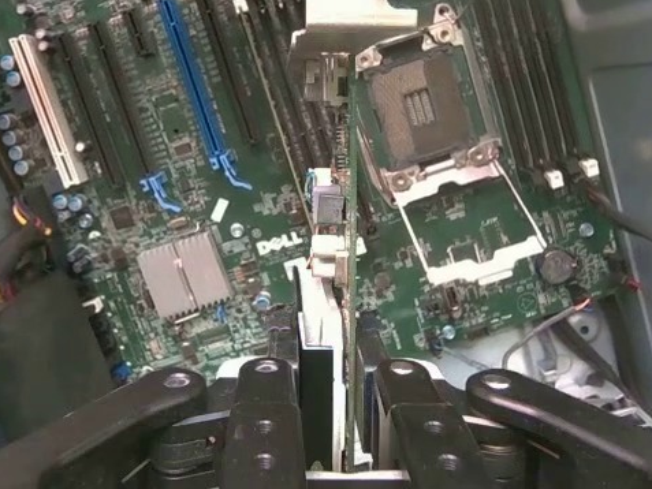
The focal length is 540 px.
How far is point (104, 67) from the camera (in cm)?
29.5
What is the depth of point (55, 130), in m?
0.294
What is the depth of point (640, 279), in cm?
30.9
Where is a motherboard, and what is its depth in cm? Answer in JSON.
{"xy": [190, 144], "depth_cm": 30.8}
